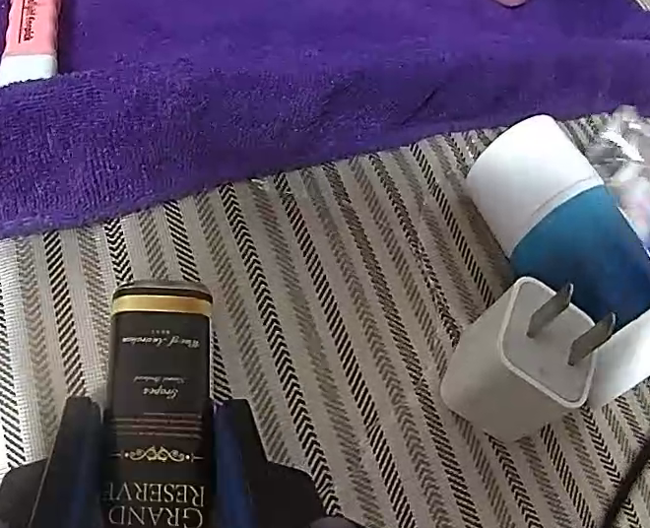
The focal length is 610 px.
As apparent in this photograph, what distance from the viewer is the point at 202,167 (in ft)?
0.482

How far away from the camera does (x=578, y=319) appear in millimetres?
137

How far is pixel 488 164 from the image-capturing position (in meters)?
0.163

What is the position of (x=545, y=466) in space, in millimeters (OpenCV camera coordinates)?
(60, 51, 144)

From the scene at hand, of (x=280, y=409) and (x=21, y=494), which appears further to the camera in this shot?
(x=280, y=409)

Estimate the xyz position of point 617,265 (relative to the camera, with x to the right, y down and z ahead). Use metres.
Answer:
(0.078, 0.000, 0.145)

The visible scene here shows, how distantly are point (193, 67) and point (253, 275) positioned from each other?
0.171 ft

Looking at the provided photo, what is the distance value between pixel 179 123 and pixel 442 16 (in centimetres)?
14.4

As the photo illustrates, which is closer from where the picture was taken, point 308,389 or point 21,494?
point 21,494

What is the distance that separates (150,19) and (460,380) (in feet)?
0.476

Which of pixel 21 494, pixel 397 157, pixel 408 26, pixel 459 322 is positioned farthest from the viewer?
pixel 408 26

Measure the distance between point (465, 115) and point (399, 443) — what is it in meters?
0.105

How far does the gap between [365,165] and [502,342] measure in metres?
0.072

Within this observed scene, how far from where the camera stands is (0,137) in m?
0.114

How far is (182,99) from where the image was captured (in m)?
0.130

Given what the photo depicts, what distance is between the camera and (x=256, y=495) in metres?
0.089

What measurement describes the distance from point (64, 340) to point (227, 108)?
66mm

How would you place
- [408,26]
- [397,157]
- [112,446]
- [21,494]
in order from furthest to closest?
[408,26] > [397,157] > [112,446] > [21,494]

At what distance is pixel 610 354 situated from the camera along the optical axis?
14.1cm

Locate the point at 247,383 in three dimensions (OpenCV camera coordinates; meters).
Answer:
(-0.017, 0.027, 0.134)

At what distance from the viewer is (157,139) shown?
134 millimetres

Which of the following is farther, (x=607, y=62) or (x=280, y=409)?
(x=607, y=62)

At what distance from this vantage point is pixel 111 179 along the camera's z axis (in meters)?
0.135
